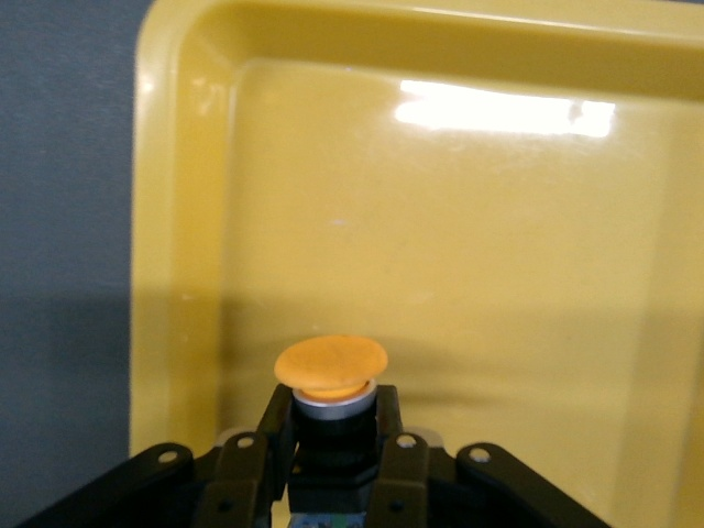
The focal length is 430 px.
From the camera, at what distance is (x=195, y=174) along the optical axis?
15.8 centimetres

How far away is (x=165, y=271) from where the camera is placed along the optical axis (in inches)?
6.01

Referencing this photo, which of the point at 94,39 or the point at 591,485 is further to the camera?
the point at 591,485

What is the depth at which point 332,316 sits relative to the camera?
7.30 inches

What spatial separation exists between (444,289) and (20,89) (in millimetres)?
196

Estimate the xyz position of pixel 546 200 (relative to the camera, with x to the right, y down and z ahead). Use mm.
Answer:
(82, -28, 183)

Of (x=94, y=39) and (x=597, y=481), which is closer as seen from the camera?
(x=94, y=39)

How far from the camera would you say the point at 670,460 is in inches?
7.84

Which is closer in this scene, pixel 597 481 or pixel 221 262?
pixel 221 262

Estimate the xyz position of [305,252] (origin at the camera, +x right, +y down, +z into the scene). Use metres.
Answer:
(-0.021, -0.006, 0.181)

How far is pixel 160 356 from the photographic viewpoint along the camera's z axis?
15.3 centimetres

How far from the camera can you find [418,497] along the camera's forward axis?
0.287 ft

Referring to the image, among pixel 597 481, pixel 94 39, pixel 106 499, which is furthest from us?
pixel 597 481

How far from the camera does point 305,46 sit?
0.539 ft

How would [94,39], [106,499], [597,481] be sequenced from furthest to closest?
[597,481]
[94,39]
[106,499]

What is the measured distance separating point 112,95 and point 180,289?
0.089m

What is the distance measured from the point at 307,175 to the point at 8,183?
12.7 centimetres

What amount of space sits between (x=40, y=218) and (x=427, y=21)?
0.579ft

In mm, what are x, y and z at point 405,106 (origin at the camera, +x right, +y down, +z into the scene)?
(21, -66, 176)

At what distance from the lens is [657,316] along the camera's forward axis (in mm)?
190

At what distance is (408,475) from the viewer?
10.0 cm

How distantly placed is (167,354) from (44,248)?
82 mm

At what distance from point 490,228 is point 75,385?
19.7 centimetres
